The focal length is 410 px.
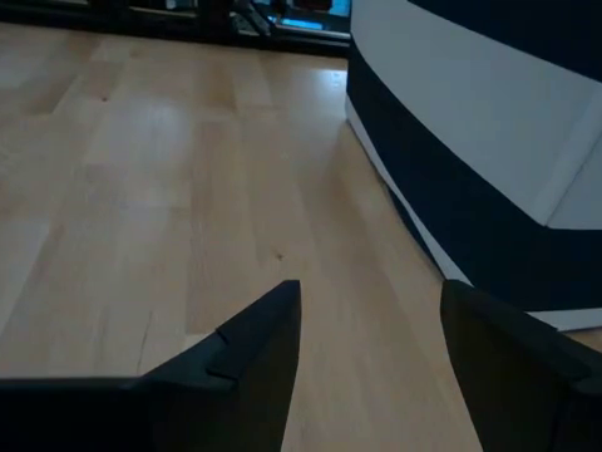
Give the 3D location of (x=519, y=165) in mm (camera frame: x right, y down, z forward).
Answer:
(102, -28, 182)

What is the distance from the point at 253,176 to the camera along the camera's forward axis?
1.185 feet

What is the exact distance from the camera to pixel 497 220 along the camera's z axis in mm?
205

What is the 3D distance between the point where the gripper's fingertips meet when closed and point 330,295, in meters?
0.15

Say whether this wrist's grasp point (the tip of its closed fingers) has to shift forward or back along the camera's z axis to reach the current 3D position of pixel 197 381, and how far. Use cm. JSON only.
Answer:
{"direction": "back", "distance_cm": 4.9}

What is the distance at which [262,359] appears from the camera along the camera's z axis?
6.9 centimetres

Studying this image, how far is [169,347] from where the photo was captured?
0.22 m

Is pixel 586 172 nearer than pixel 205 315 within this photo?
Yes

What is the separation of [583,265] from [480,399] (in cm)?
16.1

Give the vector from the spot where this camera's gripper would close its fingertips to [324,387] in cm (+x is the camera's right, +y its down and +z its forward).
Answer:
(-0.7, 6.4, 10.0)

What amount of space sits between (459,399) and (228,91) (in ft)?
1.42

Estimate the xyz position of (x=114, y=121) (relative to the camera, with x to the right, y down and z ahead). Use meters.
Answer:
(-0.179, -0.101, 0.407)

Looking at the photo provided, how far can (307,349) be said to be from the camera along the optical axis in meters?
0.23

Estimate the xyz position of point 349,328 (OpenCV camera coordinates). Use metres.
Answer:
(0.029, 0.061, 0.240)

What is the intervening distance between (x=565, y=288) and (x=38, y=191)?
1.152 feet

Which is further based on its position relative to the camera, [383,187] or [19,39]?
[19,39]

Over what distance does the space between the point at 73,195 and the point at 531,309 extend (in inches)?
12.47

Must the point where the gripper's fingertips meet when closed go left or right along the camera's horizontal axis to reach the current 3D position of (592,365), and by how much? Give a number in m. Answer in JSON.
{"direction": "right", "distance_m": 0.026}

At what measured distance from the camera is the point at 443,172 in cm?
24.8

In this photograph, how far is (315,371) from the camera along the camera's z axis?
215 millimetres

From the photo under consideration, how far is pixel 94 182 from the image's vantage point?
323mm

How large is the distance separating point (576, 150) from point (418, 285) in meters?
0.14

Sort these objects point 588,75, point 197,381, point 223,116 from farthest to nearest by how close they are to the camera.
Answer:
point 223,116, point 588,75, point 197,381

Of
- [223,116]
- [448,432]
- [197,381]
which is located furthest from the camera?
[223,116]

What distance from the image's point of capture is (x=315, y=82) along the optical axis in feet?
1.91

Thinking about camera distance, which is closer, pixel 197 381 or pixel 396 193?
pixel 197 381

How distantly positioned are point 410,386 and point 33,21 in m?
0.69
